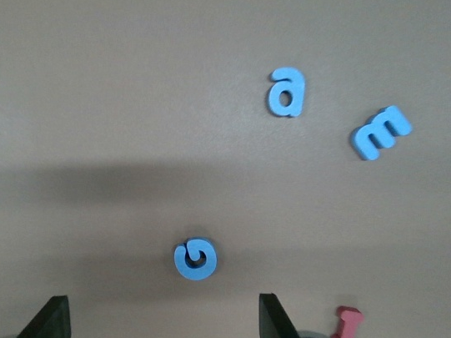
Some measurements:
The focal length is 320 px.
For the fingers to line up with the small red letter at (348,327), the hand should shift thirteen centimetres right.
To be level with the small red letter at (348,327), the gripper must still advance seven centimetres.
